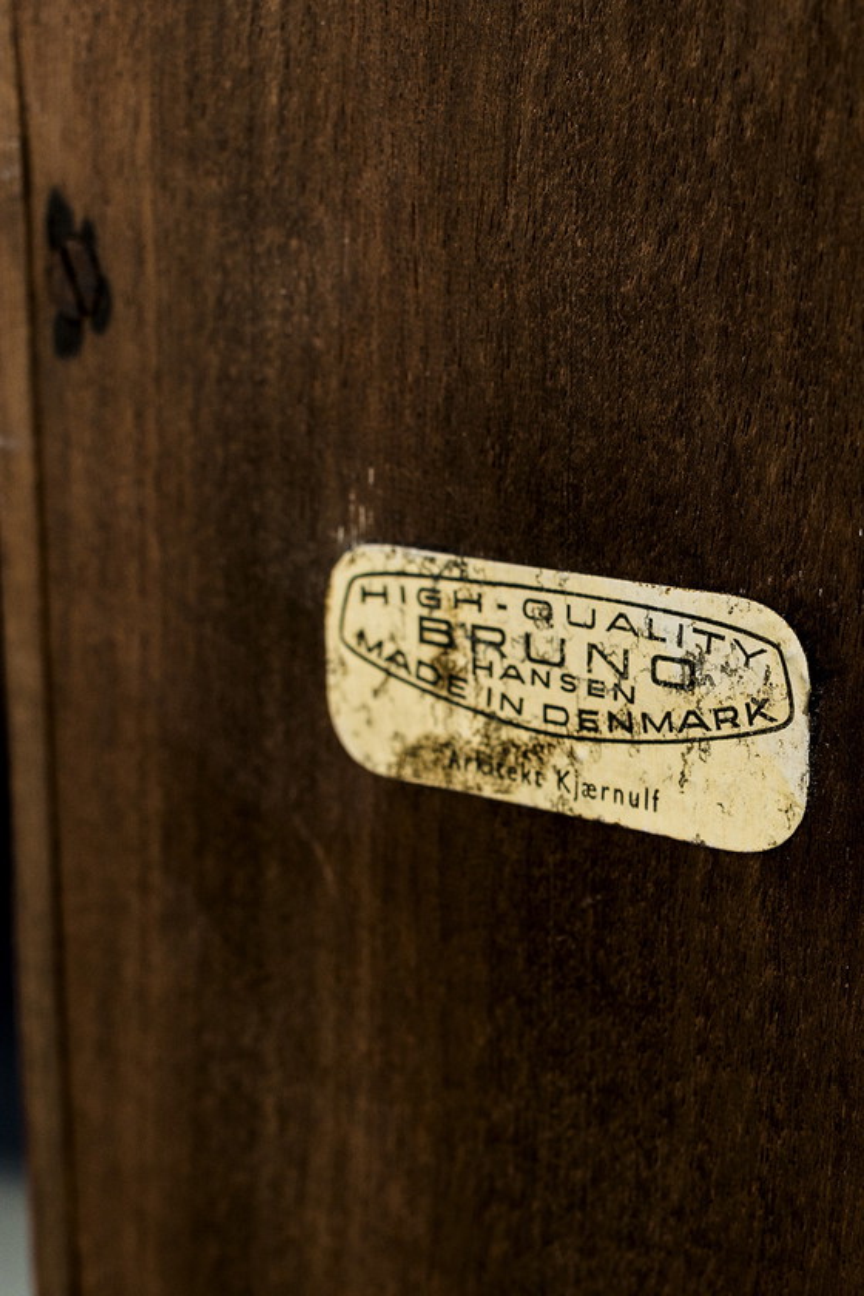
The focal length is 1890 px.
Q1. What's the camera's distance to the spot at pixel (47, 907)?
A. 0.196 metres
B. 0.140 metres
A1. A

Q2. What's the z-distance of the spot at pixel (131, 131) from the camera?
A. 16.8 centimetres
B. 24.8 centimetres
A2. A

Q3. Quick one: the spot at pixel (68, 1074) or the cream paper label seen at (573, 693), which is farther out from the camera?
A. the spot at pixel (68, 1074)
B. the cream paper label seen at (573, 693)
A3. A

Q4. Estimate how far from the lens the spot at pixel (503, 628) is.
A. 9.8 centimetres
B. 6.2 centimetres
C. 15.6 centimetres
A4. C

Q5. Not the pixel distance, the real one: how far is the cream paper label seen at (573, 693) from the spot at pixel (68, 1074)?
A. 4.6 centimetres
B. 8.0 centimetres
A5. B

